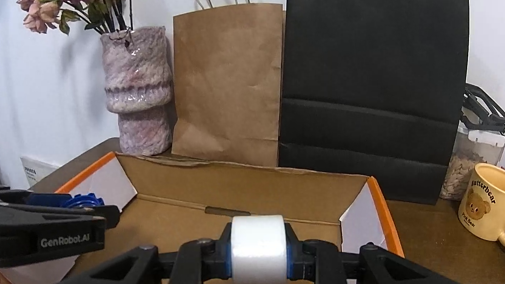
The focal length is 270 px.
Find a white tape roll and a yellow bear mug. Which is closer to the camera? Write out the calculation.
White tape roll: at (258, 254), depth ≈ 10.1 cm
Yellow bear mug: at (486, 191), depth ≈ 24.9 cm
Comparison: 10.1 < 24.9
Answer: white tape roll
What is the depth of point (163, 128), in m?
0.489
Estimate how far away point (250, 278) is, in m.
0.100
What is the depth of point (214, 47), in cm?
39.8
